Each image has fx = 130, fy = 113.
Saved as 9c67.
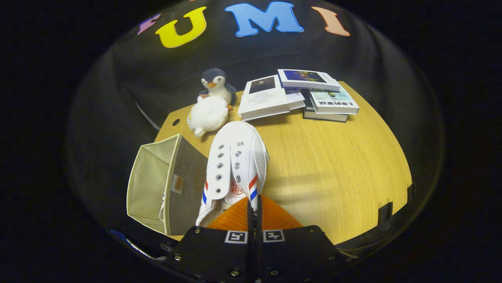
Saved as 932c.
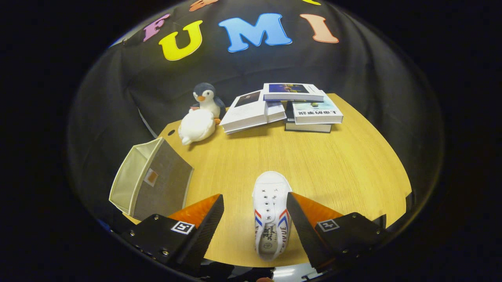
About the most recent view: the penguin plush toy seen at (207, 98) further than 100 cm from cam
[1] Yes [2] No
2
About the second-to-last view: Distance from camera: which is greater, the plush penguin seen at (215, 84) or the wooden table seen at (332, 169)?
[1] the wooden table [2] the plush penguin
2
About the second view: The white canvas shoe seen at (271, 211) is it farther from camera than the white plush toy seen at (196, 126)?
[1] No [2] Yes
1
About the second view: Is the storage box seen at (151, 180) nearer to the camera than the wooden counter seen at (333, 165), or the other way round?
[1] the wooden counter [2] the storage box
2
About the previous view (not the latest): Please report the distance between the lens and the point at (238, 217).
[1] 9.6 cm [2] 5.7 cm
1
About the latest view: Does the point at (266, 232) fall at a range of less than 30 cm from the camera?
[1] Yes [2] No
1
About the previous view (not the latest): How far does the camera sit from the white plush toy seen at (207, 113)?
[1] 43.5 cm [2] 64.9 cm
1
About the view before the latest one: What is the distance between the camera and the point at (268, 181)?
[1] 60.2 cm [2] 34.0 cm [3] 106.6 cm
2
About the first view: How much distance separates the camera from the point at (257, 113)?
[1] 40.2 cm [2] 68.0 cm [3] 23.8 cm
1
